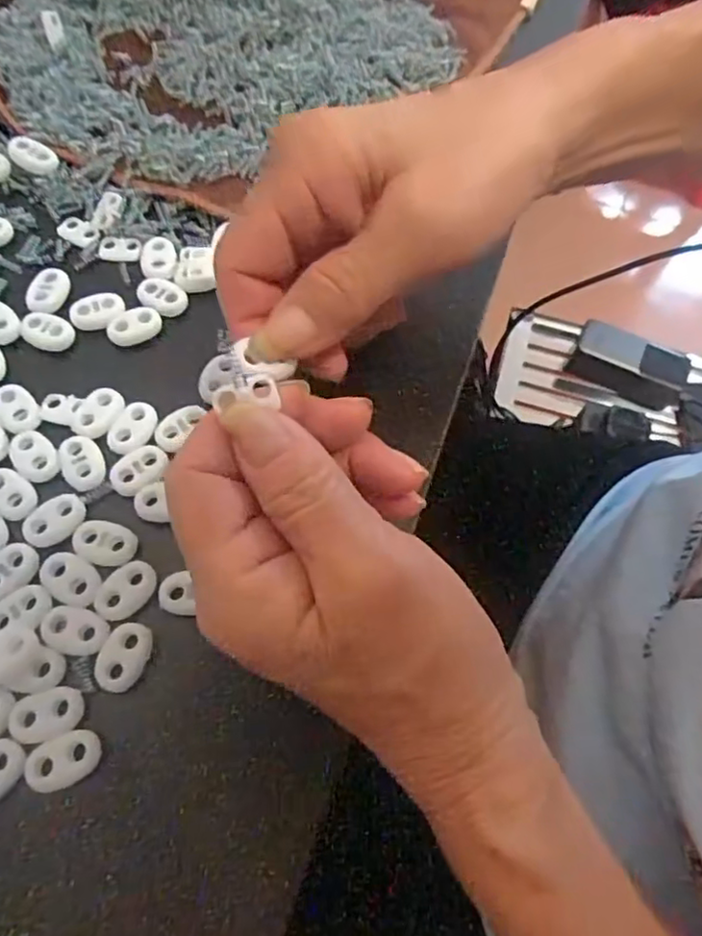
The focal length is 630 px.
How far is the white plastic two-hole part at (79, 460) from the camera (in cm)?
24.0
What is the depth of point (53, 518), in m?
0.23
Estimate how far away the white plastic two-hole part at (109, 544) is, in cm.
22.6
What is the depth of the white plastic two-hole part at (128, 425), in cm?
24.6
